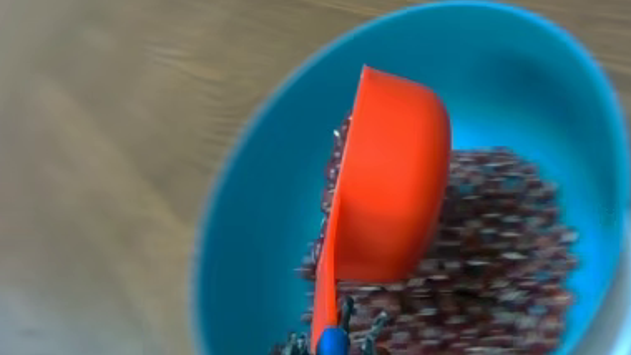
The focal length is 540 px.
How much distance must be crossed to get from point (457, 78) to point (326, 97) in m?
0.06

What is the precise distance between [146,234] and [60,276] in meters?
0.12

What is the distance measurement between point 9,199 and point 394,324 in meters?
0.62

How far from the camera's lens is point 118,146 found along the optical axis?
1.868 feet

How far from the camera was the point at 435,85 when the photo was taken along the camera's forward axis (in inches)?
9.38

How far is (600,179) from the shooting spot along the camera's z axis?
7.21 inches

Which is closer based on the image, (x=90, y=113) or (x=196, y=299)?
(x=196, y=299)

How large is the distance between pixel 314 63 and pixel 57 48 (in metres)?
0.77

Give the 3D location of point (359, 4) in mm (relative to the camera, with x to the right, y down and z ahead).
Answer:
(36, -140, 433)

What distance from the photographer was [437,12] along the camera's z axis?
0.21 meters

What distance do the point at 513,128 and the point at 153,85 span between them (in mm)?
453

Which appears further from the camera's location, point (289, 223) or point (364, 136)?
point (289, 223)

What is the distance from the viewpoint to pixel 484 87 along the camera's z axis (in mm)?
228

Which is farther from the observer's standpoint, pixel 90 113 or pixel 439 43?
pixel 90 113

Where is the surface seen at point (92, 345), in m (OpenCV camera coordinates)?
(-0.173, 0.131, 0.430)

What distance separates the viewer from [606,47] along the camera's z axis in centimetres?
27.7

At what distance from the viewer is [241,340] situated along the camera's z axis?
0.704 ft

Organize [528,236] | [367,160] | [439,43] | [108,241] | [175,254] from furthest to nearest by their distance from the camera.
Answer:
[108,241]
[175,254]
[439,43]
[528,236]
[367,160]

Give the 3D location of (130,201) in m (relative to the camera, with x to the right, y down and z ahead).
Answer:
(-0.167, 0.022, 0.500)

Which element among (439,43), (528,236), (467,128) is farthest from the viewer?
(467,128)

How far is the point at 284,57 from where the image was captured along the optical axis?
0.46m

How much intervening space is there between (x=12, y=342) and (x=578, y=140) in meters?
0.52

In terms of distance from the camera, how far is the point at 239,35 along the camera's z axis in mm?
529
